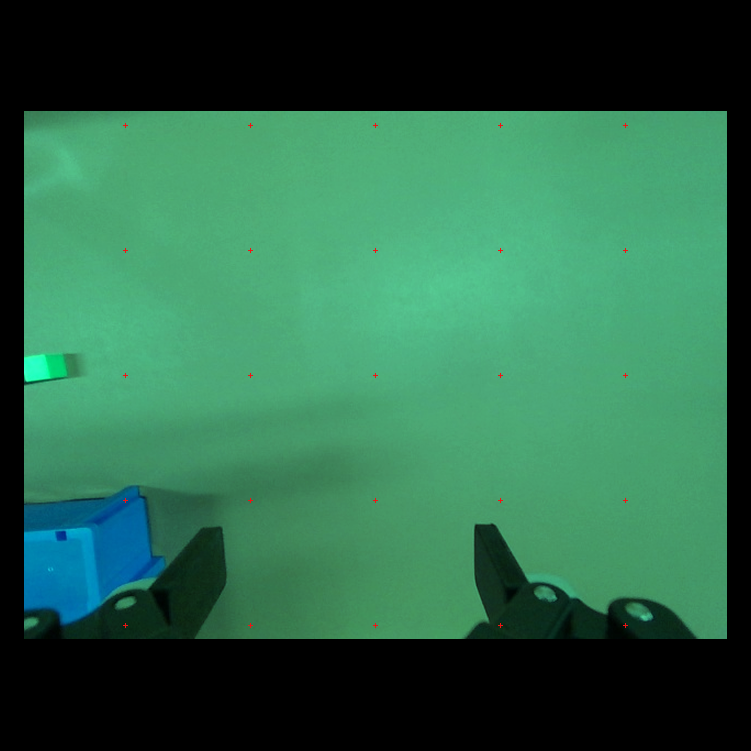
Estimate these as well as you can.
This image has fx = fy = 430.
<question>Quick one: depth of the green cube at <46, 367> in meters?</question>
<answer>0.604 metres</answer>
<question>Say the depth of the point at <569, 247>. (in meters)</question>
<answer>0.611 metres</answer>
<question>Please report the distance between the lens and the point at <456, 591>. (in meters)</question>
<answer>0.662 metres</answer>
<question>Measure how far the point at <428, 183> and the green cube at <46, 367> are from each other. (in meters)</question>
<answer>0.609 metres</answer>
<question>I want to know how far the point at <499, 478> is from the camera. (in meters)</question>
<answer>0.644 metres</answer>
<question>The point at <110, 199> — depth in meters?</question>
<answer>0.615 metres</answer>
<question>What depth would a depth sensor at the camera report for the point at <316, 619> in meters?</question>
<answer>0.671 metres</answer>
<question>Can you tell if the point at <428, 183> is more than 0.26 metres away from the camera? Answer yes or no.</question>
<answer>yes</answer>
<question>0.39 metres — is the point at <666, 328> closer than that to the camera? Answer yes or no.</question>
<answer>no</answer>
